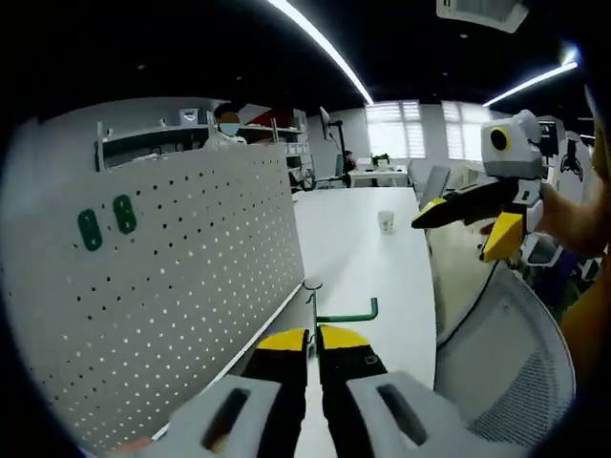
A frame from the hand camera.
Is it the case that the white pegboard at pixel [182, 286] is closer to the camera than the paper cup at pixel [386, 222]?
yep
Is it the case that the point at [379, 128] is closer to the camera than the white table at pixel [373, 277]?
nope
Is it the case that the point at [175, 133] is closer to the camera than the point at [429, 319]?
nope
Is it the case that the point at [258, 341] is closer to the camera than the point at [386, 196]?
yep
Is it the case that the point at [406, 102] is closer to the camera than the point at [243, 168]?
nope
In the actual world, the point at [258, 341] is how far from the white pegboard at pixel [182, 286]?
Around 212 millimeters, point to point.
